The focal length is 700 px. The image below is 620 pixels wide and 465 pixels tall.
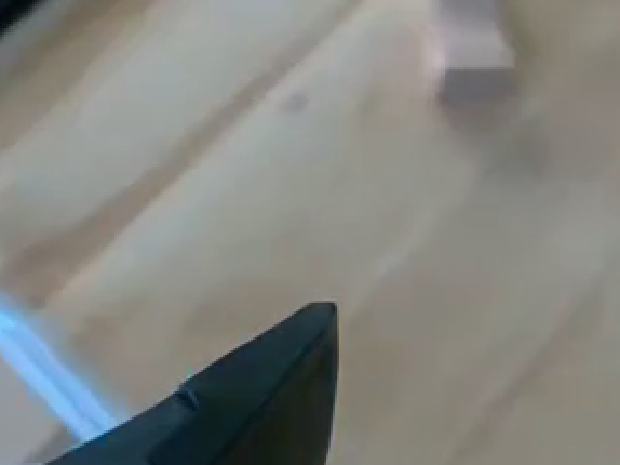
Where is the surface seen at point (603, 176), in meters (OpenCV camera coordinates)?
(0.124, -0.024, 0.281)

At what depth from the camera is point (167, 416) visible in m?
0.074

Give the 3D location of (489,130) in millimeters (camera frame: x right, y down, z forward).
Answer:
(76, -43, 289)

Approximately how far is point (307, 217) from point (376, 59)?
0.246ft

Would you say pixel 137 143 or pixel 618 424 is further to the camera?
pixel 137 143

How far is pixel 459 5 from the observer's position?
291 mm

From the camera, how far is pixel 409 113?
11.57 inches

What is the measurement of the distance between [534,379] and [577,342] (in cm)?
2.3

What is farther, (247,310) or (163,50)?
(163,50)

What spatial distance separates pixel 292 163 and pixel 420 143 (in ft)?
0.175

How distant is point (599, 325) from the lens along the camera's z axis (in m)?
0.269

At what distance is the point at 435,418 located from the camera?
0.879 feet

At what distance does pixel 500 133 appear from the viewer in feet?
0.948

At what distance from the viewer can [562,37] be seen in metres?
0.295

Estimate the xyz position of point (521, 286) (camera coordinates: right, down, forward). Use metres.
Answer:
(0.086, 0.022, 0.275)

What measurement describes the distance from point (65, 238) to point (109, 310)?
0.034 m

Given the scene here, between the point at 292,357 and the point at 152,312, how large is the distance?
0.684ft

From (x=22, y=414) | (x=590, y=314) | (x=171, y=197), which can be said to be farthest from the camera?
(x=171, y=197)

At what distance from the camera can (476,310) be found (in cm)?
27.5

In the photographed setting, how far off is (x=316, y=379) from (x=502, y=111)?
0.226 metres

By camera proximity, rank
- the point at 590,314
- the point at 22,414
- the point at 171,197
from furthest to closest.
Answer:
the point at 171,197, the point at 590,314, the point at 22,414

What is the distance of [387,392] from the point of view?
272 mm
